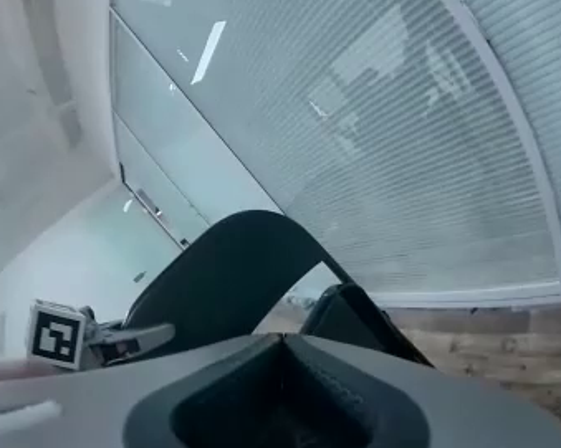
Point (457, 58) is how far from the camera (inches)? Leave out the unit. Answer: 18.6
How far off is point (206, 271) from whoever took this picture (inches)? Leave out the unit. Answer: 16.1
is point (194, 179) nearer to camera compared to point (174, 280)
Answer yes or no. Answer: no
